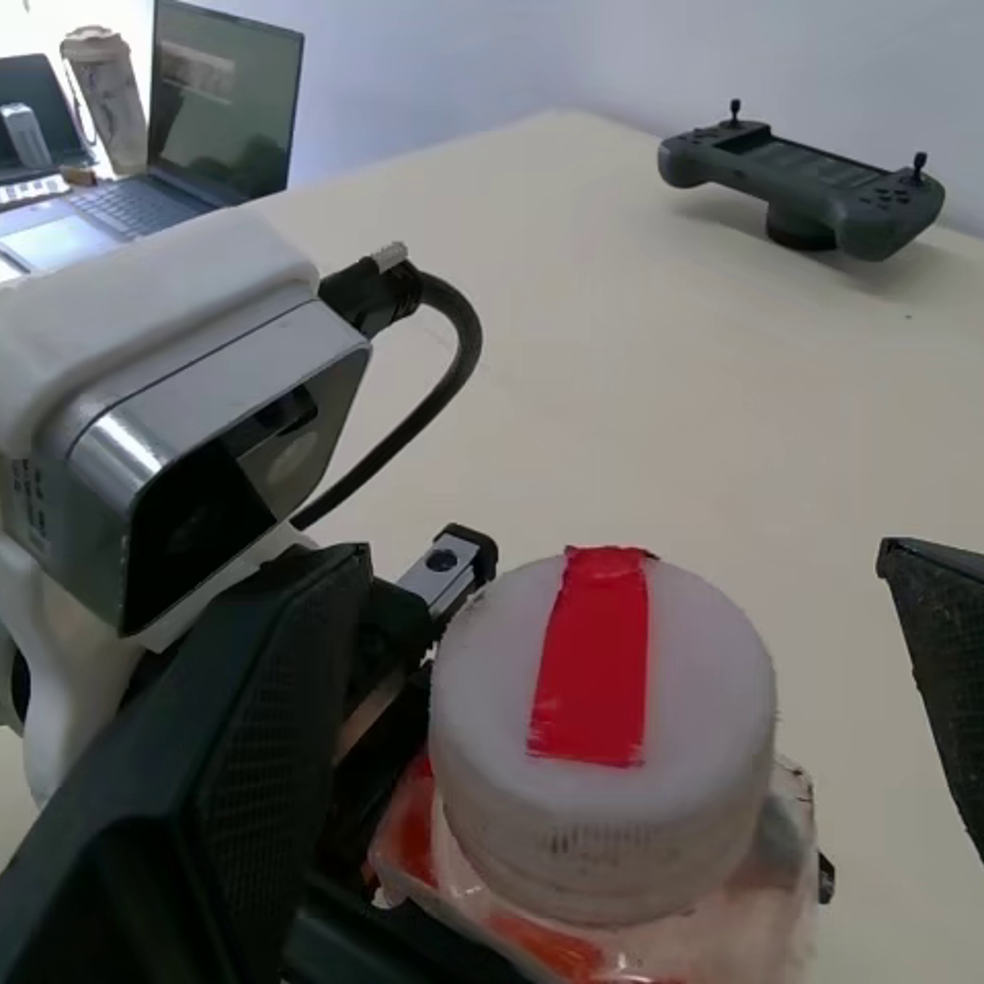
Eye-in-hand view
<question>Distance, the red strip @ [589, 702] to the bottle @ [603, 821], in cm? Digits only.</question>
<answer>1.3</answer>
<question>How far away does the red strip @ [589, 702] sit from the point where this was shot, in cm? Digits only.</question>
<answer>8.8</answer>
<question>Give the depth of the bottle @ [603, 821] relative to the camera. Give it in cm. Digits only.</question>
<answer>7.9</answer>
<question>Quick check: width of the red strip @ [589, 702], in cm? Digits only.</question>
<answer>1.2</answer>
